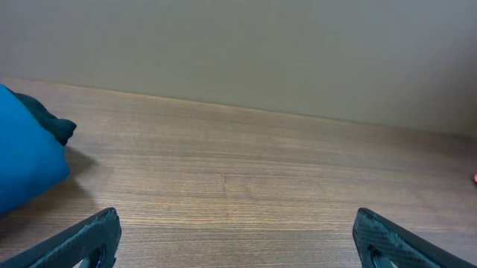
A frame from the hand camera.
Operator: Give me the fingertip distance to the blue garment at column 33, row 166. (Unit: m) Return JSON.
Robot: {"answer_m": 0.235}
